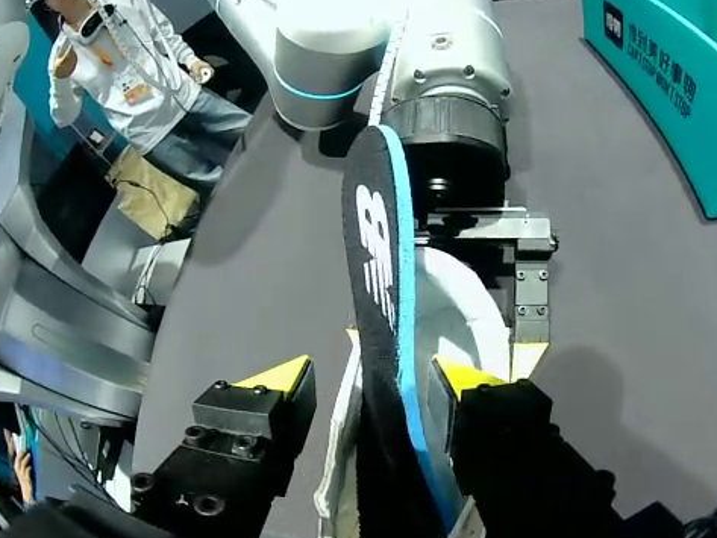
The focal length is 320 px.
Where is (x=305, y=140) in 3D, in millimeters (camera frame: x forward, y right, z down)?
(428, -77, -182)

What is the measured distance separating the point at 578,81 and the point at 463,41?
24.5cm

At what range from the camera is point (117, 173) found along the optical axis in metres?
1.387

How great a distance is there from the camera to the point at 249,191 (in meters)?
0.420

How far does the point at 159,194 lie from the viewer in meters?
1.462

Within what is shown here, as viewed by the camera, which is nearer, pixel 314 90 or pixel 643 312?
pixel 643 312

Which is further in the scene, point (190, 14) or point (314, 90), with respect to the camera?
point (190, 14)

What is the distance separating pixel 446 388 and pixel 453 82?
0.188 metres

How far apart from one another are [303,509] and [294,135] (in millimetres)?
465

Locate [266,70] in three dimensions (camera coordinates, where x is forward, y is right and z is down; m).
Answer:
(0.306, -0.109, -0.224)

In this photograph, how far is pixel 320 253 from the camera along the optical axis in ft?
1.025

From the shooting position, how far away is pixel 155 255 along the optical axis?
2.932ft

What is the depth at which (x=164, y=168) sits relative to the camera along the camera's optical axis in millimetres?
1098

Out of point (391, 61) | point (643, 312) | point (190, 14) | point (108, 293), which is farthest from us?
point (190, 14)

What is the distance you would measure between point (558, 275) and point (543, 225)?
0.241ft

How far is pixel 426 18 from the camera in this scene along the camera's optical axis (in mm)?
188

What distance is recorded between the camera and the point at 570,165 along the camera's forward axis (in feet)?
0.796

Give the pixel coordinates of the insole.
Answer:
(381, 288)
